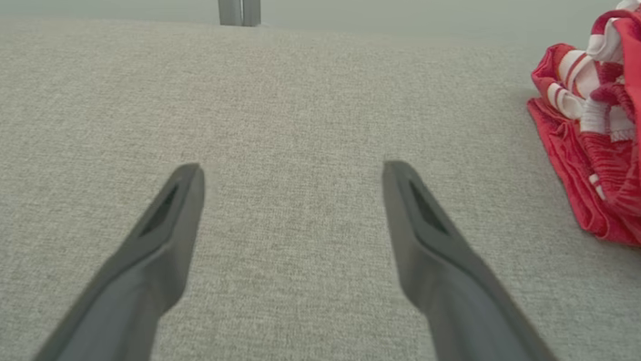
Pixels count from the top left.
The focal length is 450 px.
(1) Which one is more in the foreground, the spot at pixel (537, 103) or the spot at pixel (343, 214)?
Solution: the spot at pixel (343, 214)
(2) which is nearer, the spot at pixel (294, 228) or the spot at pixel (600, 32)
Solution: the spot at pixel (294, 228)
(3) Tell me the distance between the camera and the spot at pixel (629, 355).
Solution: 19.9 centimeters
(4) Between the spot at pixel (44, 235) and the spot at pixel (343, 214), what's the distance?
Solution: 15.1 centimeters
(5) Any idea how far the spot at pixel (537, 103) is from the spot at pixel (294, 228)?
Solution: 20.3 centimeters
(6) Say the depth of the spot at pixel (310, 264).
Solution: 21.5 centimeters
(7) Can you tell how far the spot at pixel (44, 235) is from the camera?
Solution: 21.4 centimeters
(8) Between the spot at pixel (310, 264) and the spot at pixel (629, 355), how far is it?
Solution: 13.5 centimeters
